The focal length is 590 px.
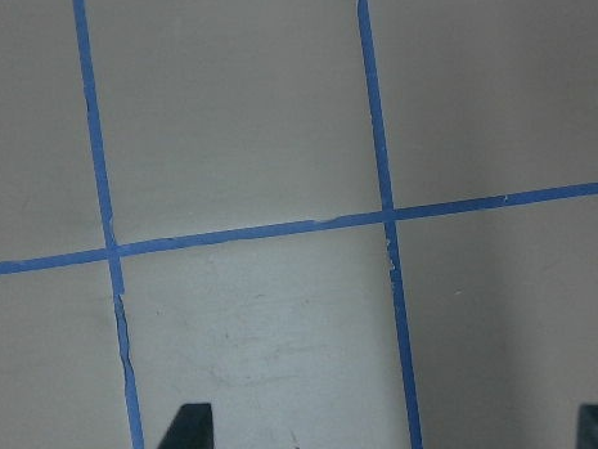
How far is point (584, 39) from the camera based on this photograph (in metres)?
0.486

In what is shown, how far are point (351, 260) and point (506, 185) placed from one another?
148 millimetres

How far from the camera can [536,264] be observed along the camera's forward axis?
50.3cm

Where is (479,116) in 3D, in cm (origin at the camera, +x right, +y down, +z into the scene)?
(15.5, -9.3, 49.8)

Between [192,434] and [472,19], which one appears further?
[472,19]

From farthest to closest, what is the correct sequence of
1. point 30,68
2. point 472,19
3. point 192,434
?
1. point 30,68
2. point 472,19
3. point 192,434

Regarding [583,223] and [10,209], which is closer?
[583,223]

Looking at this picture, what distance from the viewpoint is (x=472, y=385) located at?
516 mm

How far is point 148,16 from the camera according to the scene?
0.515m

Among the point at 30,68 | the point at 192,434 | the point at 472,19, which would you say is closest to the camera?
the point at 192,434

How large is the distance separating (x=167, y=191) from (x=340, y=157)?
5.99 inches

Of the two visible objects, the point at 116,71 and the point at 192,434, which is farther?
the point at 116,71

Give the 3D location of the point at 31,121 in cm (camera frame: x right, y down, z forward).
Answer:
(-23.1, -8.9, 53.1)

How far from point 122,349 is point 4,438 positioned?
0.133 metres

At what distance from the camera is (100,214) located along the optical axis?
0.532m

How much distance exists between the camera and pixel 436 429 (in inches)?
20.51

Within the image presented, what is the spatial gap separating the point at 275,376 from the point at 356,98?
0.827 feet

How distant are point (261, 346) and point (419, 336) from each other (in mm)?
138

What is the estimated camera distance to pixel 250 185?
20.44 inches

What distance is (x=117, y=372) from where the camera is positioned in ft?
1.775

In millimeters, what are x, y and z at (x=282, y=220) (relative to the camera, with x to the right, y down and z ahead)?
(-14, -3, 519)

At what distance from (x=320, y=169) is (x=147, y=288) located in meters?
0.184

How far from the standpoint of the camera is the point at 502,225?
50.3 centimetres
